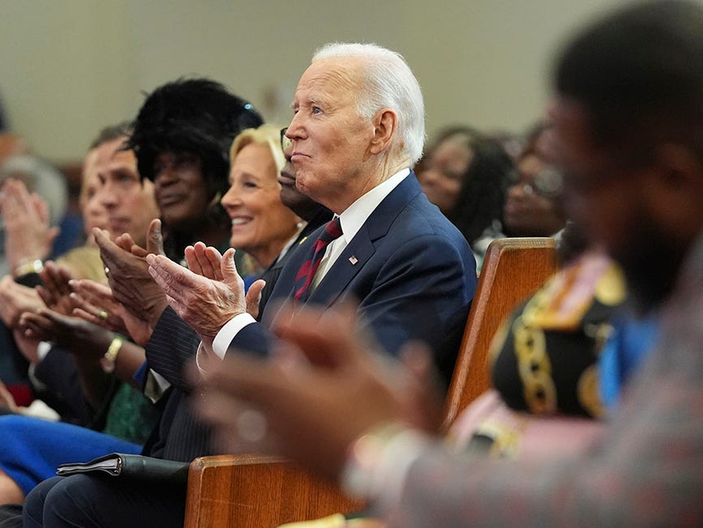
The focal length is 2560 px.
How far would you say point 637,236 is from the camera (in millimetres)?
2056

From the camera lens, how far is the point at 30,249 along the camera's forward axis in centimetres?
705

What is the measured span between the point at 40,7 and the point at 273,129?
7.37 meters

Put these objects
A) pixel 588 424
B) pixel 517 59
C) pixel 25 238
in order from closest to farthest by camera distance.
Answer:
pixel 588 424
pixel 25 238
pixel 517 59

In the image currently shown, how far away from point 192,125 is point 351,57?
45.1 inches

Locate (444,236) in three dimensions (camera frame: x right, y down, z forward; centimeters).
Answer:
(16, -5, 446)

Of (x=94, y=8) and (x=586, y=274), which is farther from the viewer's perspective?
(x=94, y=8)

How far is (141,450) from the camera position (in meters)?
5.22

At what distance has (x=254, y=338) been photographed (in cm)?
431

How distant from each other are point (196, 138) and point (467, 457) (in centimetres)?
394

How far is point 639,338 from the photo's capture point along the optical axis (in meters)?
2.37

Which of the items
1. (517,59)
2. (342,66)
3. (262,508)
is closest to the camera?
(262,508)

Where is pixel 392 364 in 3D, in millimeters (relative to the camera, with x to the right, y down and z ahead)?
(50, 123, 3124)

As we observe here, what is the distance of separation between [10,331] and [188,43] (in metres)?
5.49

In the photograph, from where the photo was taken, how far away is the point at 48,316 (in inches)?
215

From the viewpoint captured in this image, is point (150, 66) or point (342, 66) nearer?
point (342, 66)

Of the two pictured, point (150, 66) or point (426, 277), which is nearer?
point (426, 277)

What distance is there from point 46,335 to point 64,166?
721 centimetres

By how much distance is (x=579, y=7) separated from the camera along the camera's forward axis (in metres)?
11.2

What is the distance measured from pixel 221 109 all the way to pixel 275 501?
213cm

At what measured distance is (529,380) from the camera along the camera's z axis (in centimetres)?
261

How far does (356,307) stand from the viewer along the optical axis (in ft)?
14.4

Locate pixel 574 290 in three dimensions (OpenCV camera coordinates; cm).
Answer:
(24, 3, 273)
